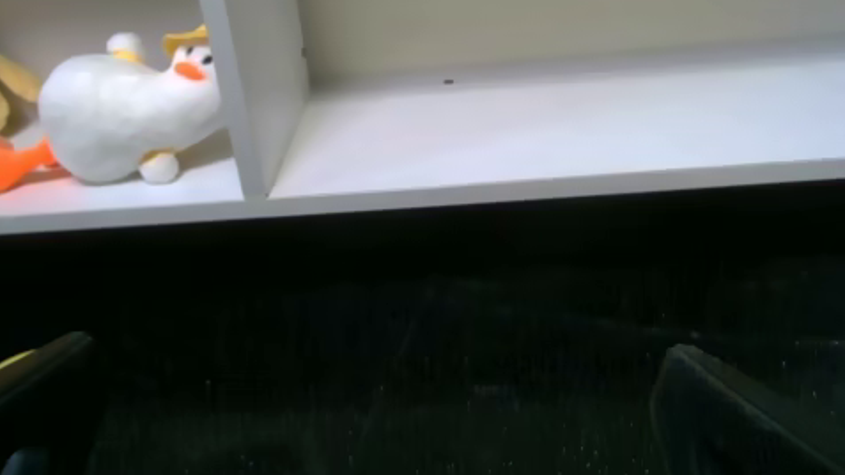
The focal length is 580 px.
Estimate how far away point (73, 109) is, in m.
0.324
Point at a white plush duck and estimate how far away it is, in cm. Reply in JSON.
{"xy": [128, 112], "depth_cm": 32.3}
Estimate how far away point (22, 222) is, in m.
0.327
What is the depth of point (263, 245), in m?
0.433
